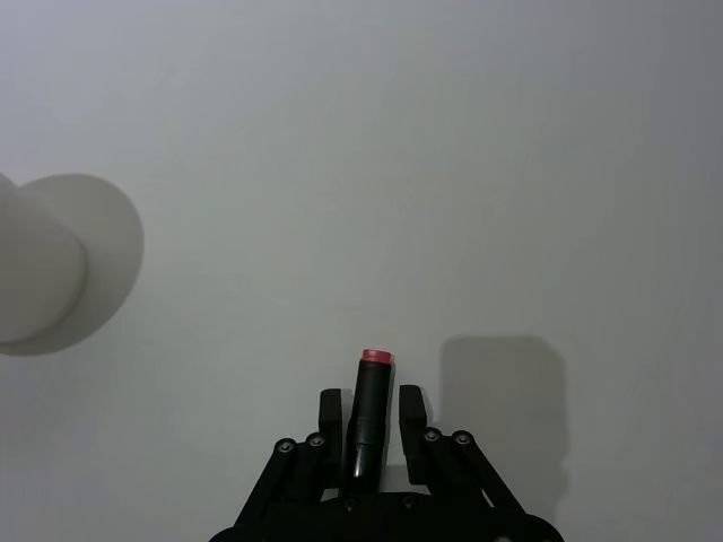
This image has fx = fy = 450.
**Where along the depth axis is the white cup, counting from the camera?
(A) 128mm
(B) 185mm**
B

